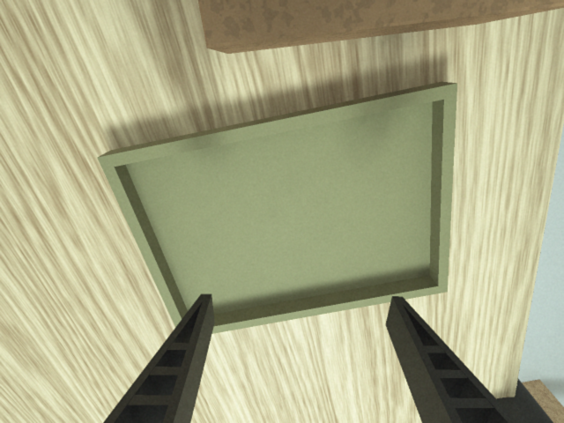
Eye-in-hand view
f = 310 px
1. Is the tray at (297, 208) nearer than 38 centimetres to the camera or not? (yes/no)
yes
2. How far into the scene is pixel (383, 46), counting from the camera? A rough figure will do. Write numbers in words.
fifteen centimetres
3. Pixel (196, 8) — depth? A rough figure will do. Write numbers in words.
fourteen centimetres
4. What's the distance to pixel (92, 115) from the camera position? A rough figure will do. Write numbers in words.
sixteen centimetres
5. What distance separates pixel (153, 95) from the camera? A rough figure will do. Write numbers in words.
sixteen centimetres
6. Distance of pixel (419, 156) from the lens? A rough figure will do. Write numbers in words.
seventeen centimetres
